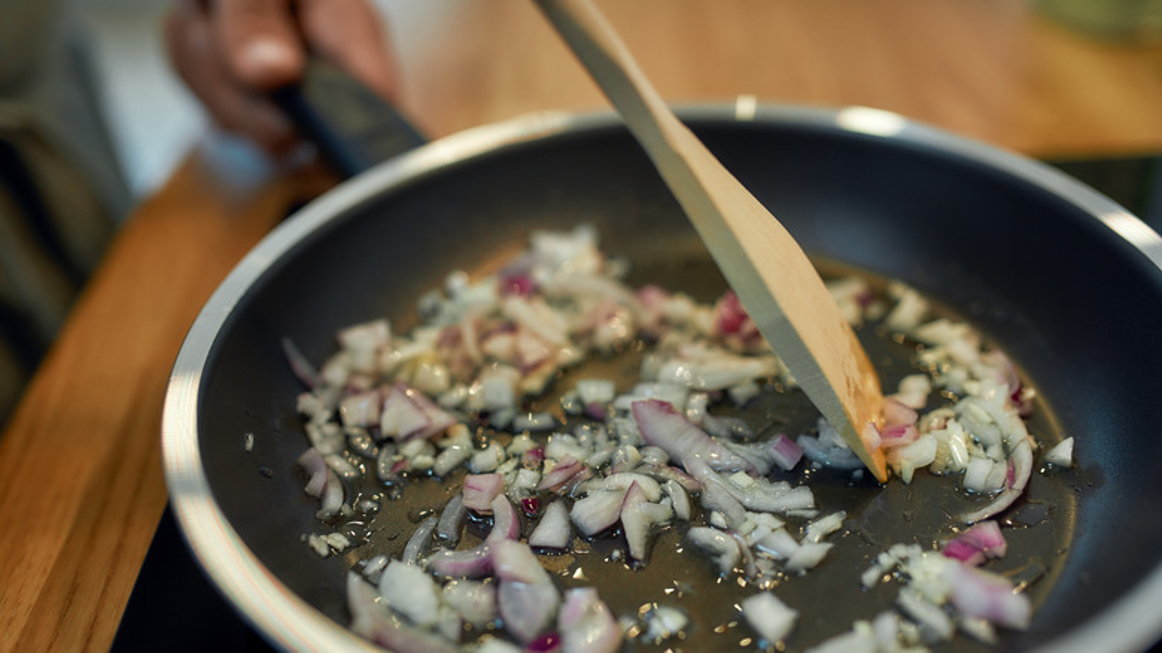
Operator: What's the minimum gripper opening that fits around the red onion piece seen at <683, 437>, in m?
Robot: 0.011 m
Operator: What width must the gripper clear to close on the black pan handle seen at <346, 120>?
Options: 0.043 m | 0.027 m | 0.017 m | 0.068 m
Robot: 0.027 m
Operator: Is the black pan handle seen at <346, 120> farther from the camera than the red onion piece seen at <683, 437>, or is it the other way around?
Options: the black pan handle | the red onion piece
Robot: the black pan handle
